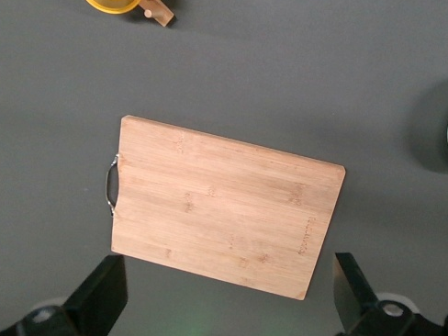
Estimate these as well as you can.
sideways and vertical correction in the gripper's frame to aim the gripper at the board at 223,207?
left: 0.04 metres, then down: 0.07 metres
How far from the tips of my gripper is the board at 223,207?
0.38 metres
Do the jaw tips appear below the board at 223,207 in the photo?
yes
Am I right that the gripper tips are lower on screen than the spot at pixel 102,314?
no
